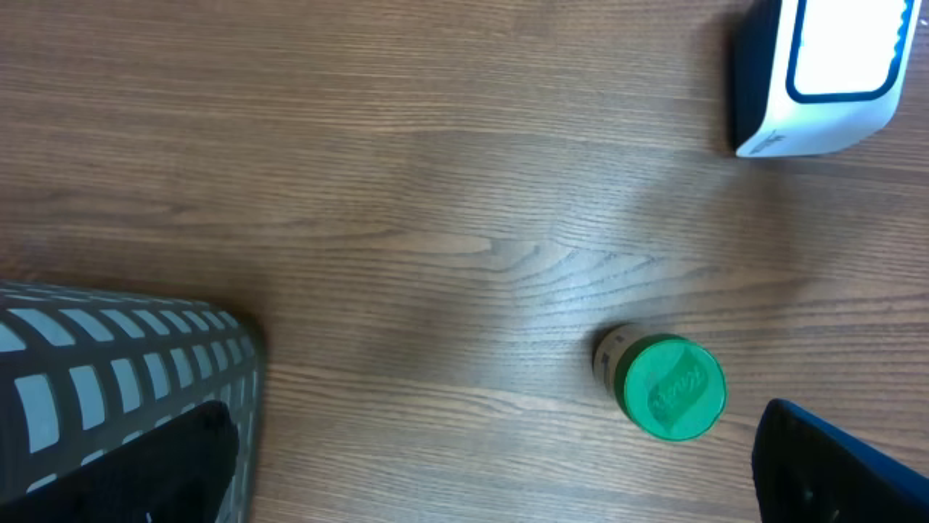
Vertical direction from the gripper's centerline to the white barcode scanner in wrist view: up
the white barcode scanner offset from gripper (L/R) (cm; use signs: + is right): 23.6
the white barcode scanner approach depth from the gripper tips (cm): 26.8
